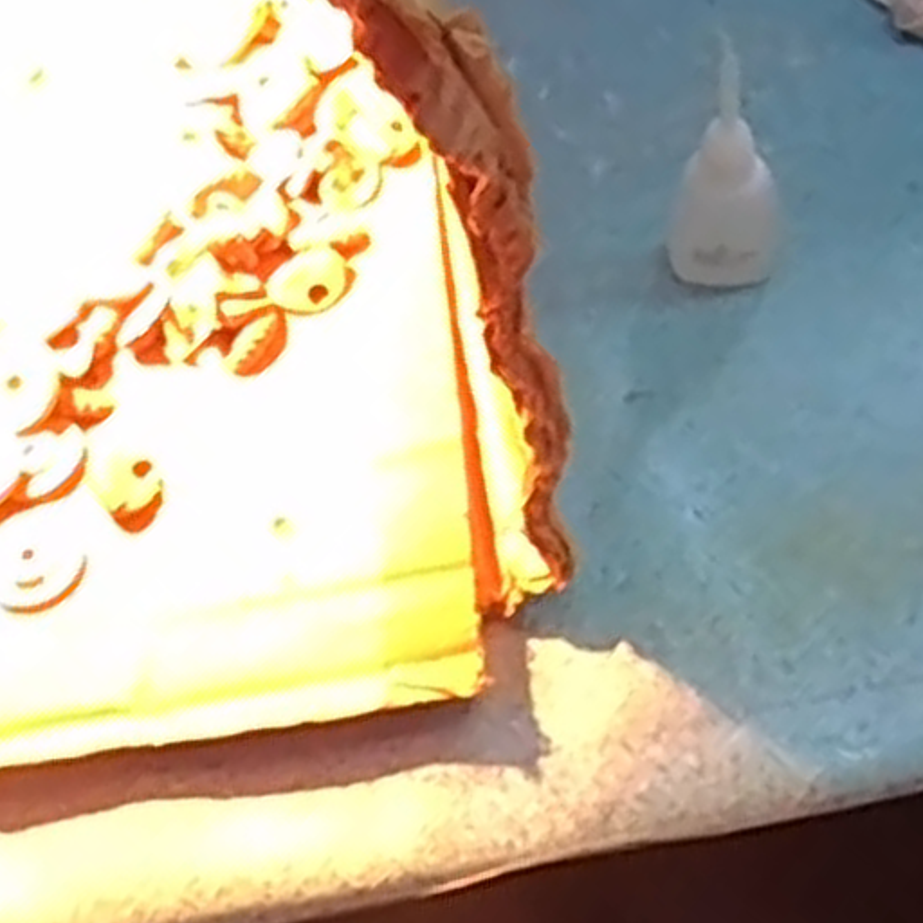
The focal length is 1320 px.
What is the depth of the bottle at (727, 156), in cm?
40.0
